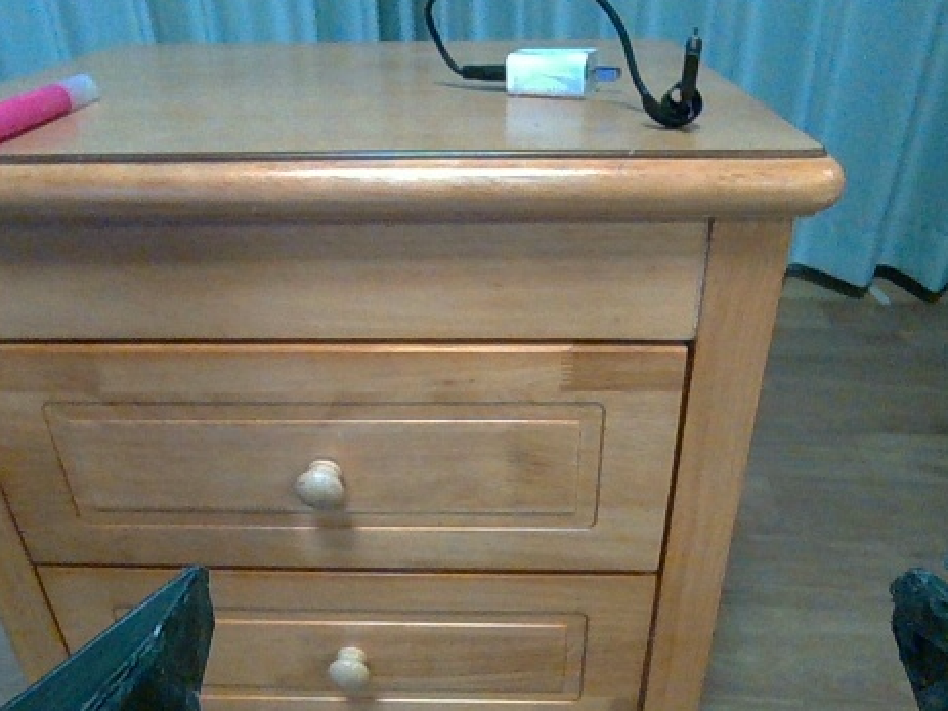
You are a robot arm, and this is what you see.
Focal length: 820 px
Operator: Which direction, left or right, should a viewer glance to move from the short bright pink marker seen at x=19, y=115 over to the white adapter seen at x=551, y=70 in this picture?
Robot: right
Operator: If I tell someone standing where the camera is to look left of the white adapter seen at x=551, y=70 to find the short bright pink marker seen at x=19, y=115, is that correct advice?
Robot: yes
